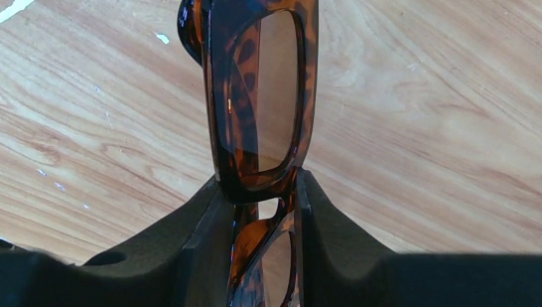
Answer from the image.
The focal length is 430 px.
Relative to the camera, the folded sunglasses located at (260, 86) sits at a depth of 4.4in.
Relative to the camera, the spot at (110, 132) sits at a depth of 8.4in.
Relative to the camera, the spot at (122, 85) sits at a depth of 8.0in.
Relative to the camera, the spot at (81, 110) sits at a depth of 8.2in.
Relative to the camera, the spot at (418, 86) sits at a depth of 8.3in.
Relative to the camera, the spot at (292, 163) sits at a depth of 5.1in.
